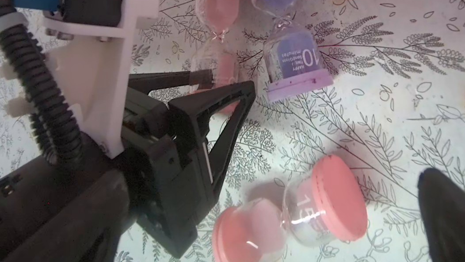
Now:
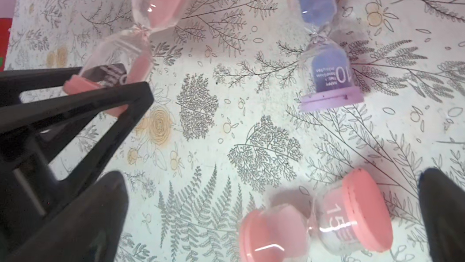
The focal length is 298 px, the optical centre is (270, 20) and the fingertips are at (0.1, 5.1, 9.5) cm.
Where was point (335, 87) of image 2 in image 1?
[302, 71]
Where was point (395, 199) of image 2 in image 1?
[369, 182]
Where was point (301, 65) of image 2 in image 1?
[268, 53]
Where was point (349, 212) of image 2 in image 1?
[318, 202]
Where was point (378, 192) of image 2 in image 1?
[351, 177]
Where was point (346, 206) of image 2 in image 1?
[315, 196]
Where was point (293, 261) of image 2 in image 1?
[272, 255]
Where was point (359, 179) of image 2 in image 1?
[329, 166]
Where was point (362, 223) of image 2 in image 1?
[331, 212]
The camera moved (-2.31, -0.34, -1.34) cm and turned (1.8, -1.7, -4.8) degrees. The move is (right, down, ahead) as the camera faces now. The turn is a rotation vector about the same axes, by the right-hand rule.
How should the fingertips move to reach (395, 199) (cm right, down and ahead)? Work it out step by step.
Match in image 1: (369, 182)
Lens distortion: small
With the camera's turn undone = (369, 182) rotated by (-1.8, 1.7, 4.8) degrees = (366, 204)
Shift in x = 366 - 395 = -29 px
Pixels from centre = 366 - 270 = 96 px
Depth = (focal length × move right - pixels from centre × move ahead) / shift = (298 × (-2.31) - 96 × (-1.34)) / (-29) = (-688.38 - (-128.64)) / (-29) = -559.74 / (-29) = 19.3 cm
Right of the camera ≈ 8.1 cm
Down from the camera ≈ 10.8 cm
From the fingertips = (right, down, depth) - fingertips = (8.1, 10.8, 19.3) - (0.1, 5.1, 9.5) = (8.0, 5.7, 9.8) cm
Between the fingers? no
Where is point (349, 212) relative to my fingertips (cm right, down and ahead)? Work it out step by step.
Match in image 1: (318, 202)
Lens distortion: small
With the camera's turn undone = (318, 202) rotated by (-1.8, 1.7, 4.8) degrees = (312, 220)
Shift in x = 312 - 349 = -37 px
Pixels from centre = 312 - 270 = 42 px
Depth = (focal length × move right - pixels from centre × move ahead) / shift = (298 × (-2.31) - 42 × (-1.34)) / (-37) = (-688.38 - (-56.28)) / (-37) = -632.1 / (-37) = 17.1 cm
Right of the camera ≈ 4.6 cm
Down from the camera ≈ 10.3 cm
From the fingertips = (right, down, depth) - fingertips = (4.6, 10.3, 17.1) - (0.1, 5.1, 9.5) = (4.5, 5.2, 7.6) cm
Between the fingers? no
